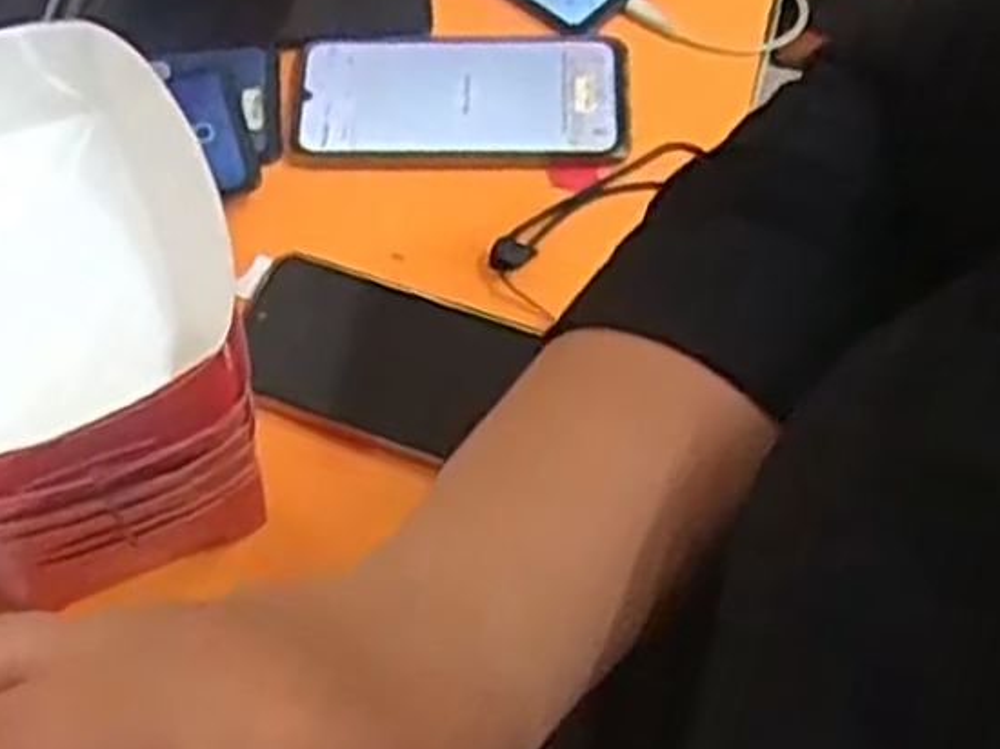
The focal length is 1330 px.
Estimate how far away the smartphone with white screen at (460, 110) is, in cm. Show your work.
Edges: (295, 101), (626, 101)
Physical span: about 17.3 cm
Span in pixels = 626 - 295 = 331 px
Distance = focal length * physical span / span in pixels = 1330 * 17.3 / 331 = 69.5 cm
